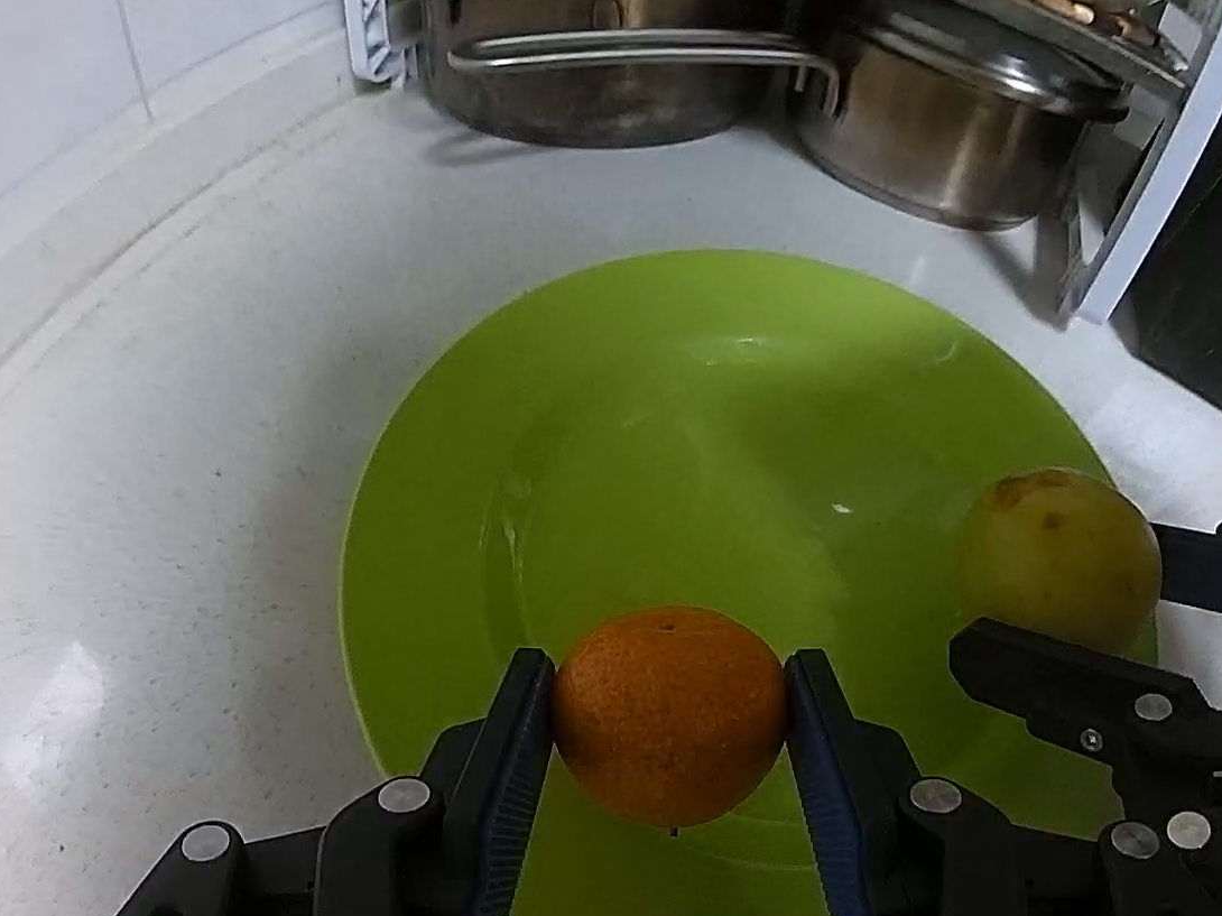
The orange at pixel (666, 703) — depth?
around 10.0 cm
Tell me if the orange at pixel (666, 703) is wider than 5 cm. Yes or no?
no
